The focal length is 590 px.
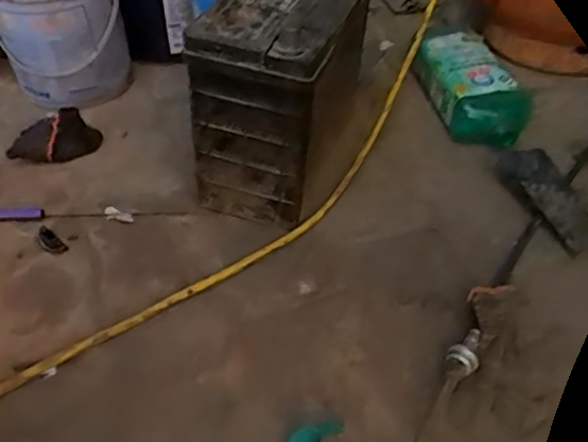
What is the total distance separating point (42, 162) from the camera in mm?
710

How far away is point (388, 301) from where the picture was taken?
1.864 feet

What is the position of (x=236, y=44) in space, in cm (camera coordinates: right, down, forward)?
(-5.0, -15.4, 51.4)

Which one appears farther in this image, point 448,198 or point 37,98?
point 37,98

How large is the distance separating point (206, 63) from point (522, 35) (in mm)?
487

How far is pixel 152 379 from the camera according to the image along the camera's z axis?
524 millimetres

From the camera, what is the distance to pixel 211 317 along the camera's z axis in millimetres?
556

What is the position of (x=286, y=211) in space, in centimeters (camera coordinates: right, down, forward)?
(-0.8, -0.9, 61.7)

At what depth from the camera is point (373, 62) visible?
87.3 cm

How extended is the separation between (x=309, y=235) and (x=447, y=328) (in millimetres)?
175

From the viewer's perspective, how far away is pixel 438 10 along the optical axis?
0.94m

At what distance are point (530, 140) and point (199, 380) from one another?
0.53 meters

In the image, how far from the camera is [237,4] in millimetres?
562

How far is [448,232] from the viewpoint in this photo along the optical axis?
630 millimetres

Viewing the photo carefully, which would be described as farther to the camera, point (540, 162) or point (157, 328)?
point (540, 162)

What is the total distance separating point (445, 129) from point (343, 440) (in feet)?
1.38

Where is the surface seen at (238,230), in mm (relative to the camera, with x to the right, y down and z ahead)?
(-60, 10, 634)

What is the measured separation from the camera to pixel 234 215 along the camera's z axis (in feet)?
2.10

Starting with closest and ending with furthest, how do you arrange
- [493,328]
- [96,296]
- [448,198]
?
1. [493,328]
2. [96,296]
3. [448,198]

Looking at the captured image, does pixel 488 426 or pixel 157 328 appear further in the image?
pixel 157 328

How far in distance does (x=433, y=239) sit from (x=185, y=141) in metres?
0.33

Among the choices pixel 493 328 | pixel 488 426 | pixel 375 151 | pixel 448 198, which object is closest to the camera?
pixel 488 426

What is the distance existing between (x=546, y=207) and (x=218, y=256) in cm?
34.7
